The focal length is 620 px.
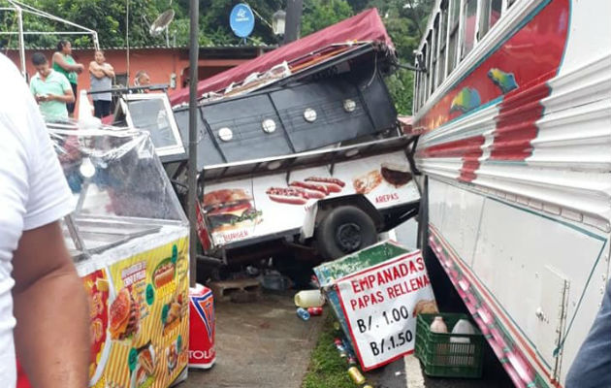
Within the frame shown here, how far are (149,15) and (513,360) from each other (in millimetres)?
20711

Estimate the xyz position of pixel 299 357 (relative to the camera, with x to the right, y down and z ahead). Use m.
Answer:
(-0.05, 1.37, 5.22)

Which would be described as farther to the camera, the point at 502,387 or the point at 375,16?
the point at 375,16

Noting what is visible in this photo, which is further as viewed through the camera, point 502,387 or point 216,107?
point 216,107

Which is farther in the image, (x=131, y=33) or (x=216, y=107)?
(x=131, y=33)

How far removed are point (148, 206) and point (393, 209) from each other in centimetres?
394

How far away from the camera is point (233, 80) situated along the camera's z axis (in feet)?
29.5

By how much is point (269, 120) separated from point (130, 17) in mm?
14839

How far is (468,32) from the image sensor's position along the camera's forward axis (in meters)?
4.59

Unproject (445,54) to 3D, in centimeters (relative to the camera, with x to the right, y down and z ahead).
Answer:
(141, -140, 626)

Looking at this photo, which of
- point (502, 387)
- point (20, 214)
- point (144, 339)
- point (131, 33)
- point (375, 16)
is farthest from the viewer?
point (131, 33)

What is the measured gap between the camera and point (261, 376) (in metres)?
4.75

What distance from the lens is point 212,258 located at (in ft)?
22.5

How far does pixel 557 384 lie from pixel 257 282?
209 inches

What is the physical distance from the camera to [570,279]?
205 cm

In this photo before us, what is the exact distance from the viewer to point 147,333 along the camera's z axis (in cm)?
377

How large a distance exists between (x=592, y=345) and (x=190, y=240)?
3935 millimetres

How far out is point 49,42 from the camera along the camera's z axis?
61.8 ft

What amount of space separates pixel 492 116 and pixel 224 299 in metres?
4.36

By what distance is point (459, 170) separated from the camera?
4.58 m

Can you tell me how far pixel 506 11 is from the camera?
10.8 feet

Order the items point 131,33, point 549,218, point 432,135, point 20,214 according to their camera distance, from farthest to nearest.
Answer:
point 131,33 → point 432,135 → point 549,218 → point 20,214

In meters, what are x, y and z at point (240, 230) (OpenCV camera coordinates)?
(-0.71, 0.40, 6.78)
